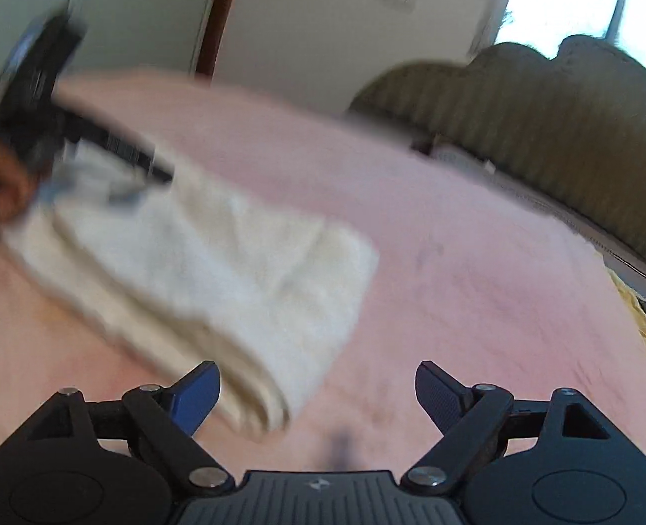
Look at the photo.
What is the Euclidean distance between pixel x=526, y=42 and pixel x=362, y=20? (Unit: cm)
72
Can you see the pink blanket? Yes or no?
Yes
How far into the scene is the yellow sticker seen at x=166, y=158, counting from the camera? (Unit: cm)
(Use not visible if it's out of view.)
not visible
